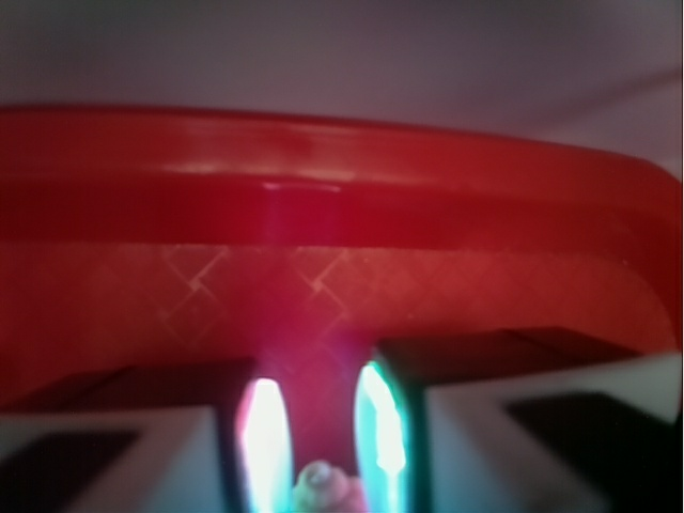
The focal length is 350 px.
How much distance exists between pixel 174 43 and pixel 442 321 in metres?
0.077

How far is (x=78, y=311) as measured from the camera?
57mm

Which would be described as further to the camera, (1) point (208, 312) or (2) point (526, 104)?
(2) point (526, 104)

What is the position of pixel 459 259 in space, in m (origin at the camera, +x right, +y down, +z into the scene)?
(0.026, 0.000, 0.067)

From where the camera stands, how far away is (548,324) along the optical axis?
0.070 m

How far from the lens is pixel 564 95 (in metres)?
0.087

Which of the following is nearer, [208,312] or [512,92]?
[208,312]

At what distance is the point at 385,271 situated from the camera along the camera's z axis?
6.5 centimetres

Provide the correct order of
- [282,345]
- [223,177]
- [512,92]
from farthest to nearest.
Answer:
[512,92] → [282,345] → [223,177]

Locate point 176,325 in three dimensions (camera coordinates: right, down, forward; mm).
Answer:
(-25, 11, 60)

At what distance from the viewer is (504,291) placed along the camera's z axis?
69mm

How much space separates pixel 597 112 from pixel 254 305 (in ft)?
0.340

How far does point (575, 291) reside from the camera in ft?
0.235

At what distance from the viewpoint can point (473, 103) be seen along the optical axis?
0.269 ft

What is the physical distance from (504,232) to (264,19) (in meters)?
0.065

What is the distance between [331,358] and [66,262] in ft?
0.159

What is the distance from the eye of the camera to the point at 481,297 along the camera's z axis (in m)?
0.068

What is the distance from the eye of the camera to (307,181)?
0.044m

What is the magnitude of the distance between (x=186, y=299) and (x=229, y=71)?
4.7 cm

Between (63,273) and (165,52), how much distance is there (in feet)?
0.154

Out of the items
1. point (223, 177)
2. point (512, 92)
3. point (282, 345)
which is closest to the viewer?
point (223, 177)

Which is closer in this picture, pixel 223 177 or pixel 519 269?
pixel 223 177

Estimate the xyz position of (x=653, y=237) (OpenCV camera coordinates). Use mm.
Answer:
(64, -5, 63)
